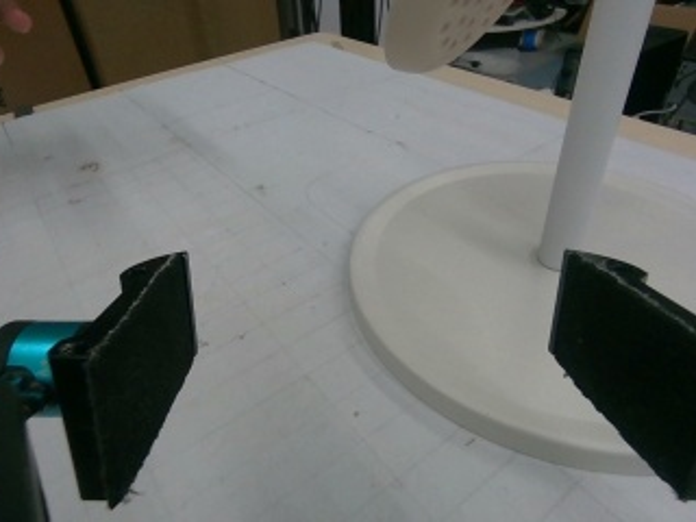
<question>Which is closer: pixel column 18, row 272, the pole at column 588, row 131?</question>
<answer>the pole at column 588, row 131</answer>
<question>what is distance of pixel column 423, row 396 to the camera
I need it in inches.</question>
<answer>7.6 in</answer>
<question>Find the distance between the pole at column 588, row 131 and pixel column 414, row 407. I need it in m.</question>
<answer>0.131 m</answer>
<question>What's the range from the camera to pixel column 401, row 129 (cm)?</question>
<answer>39.9 cm</answer>
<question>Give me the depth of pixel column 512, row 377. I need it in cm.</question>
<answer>18.7 cm</answer>
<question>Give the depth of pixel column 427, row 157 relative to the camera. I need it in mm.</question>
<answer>358 mm</answer>
